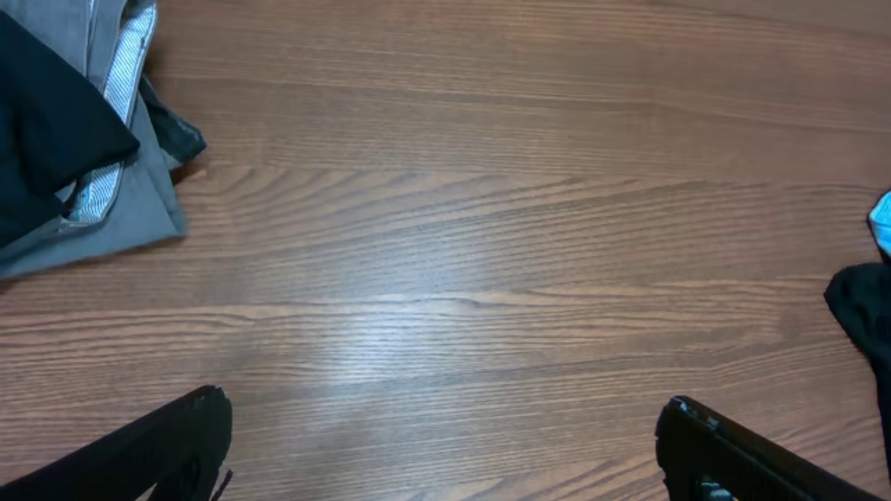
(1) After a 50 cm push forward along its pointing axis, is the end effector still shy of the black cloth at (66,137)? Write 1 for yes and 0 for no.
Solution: 0
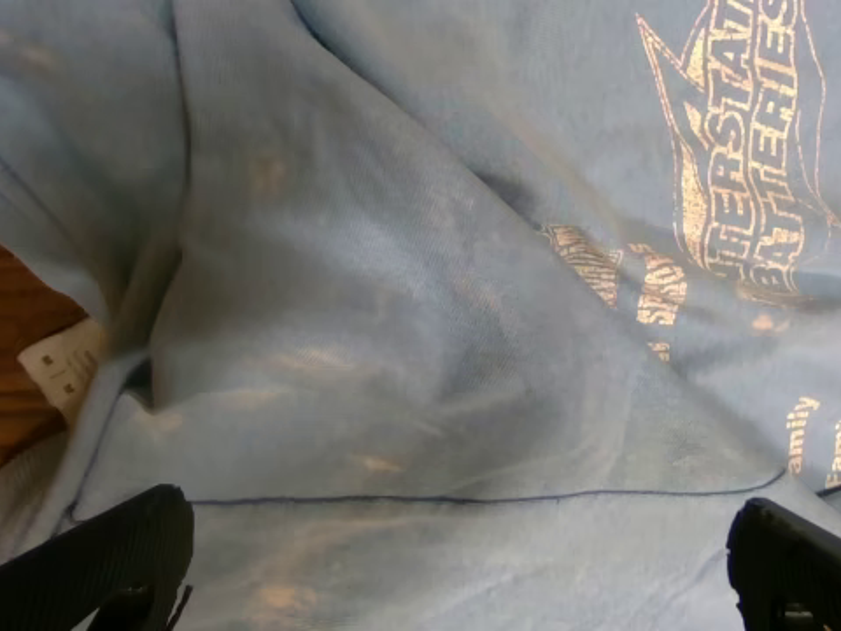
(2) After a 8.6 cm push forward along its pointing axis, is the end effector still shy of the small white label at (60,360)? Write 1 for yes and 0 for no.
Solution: 0
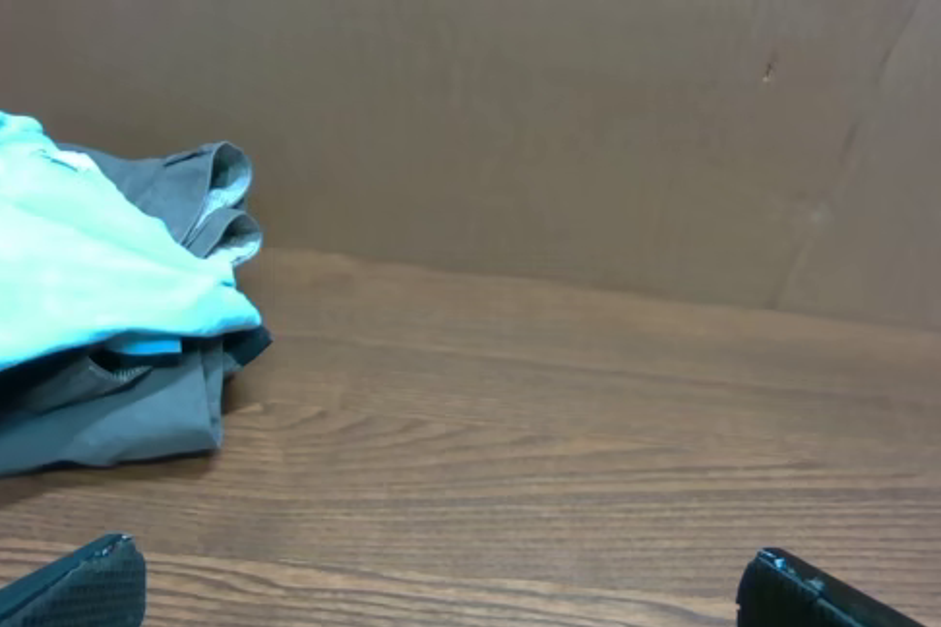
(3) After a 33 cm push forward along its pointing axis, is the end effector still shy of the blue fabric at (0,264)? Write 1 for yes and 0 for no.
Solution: 0
